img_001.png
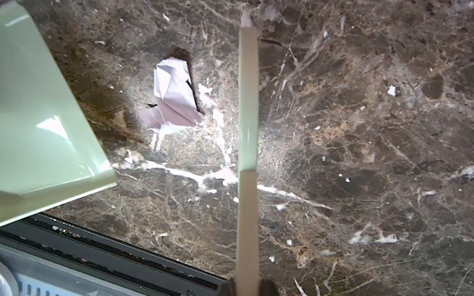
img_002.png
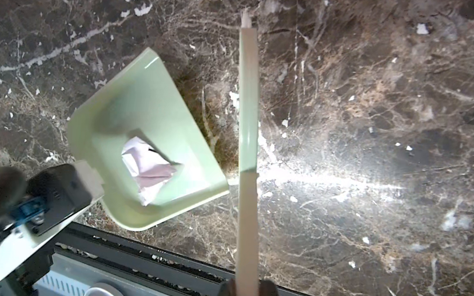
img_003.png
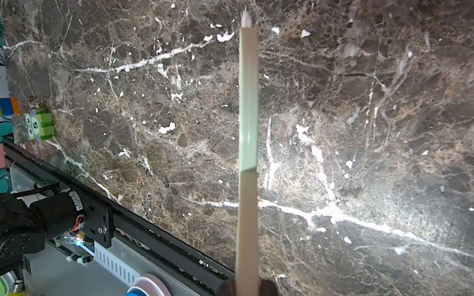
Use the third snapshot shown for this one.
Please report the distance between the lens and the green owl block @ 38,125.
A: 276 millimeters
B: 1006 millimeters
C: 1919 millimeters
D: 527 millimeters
D
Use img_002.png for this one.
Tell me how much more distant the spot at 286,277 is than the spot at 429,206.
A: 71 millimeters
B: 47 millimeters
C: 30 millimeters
A
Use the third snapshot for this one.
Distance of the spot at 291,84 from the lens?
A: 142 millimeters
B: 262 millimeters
B
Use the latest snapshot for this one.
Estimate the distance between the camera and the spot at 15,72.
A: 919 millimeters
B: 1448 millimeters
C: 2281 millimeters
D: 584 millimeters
D
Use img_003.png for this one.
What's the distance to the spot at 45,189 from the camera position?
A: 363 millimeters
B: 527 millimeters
B
